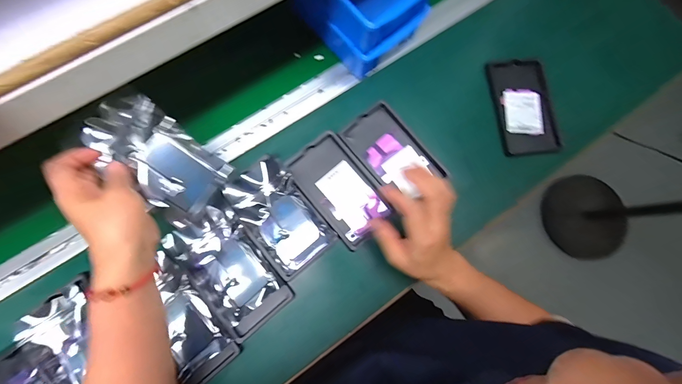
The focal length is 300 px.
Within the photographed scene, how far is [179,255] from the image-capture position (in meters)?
0.397

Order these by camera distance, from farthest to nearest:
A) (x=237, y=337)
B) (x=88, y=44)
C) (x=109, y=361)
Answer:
(x=237, y=337) > (x=109, y=361) > (x=88, y=44)

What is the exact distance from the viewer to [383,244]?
1.188ft

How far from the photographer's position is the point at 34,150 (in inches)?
20.20

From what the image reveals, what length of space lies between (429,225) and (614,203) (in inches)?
43.41

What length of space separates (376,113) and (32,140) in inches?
22.82

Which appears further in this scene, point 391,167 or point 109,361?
point 391,167

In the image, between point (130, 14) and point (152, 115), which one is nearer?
point (130, 14)

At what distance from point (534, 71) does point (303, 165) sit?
40.9 cm

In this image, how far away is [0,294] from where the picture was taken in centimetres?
39.9

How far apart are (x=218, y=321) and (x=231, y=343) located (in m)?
0.032

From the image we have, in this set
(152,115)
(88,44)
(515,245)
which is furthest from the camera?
(515,245)

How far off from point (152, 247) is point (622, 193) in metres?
1.335

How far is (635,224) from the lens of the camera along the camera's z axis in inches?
39.44

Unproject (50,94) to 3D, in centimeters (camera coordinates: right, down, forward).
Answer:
(-25.7, -8.6, 26.6)

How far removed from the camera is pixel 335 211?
1.424ft

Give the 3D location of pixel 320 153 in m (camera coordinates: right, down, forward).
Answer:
(-0.031, -0.057, 0.444)

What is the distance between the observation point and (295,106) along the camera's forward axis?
1.540 feet

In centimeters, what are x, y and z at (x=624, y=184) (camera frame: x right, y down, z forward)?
(90.6, -2.5, 95.9)

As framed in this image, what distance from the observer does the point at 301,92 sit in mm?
470

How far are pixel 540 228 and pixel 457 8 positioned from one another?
889mm

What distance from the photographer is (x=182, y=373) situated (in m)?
0.382

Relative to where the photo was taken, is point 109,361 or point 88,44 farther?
point 109,361
